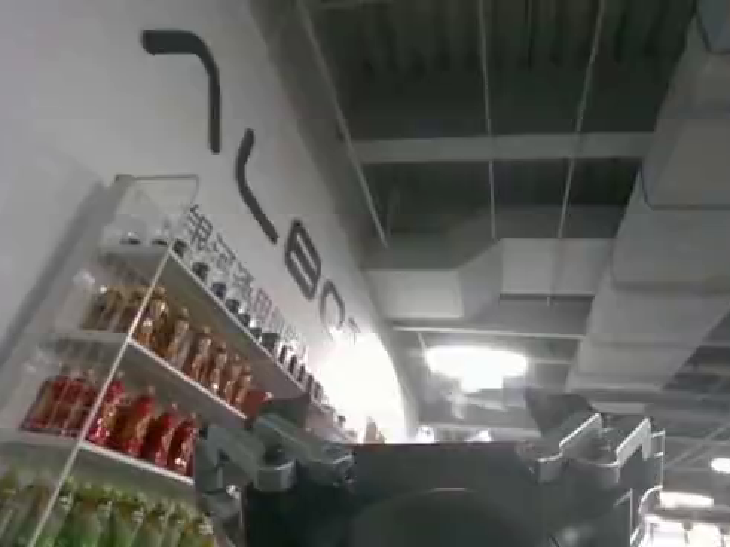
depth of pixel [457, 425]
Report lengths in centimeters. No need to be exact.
763 cm

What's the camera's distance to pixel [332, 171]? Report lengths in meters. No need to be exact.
4.30 m

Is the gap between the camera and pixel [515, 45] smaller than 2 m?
no

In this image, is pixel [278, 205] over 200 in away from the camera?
no

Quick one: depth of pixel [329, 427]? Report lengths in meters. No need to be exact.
3.35 m

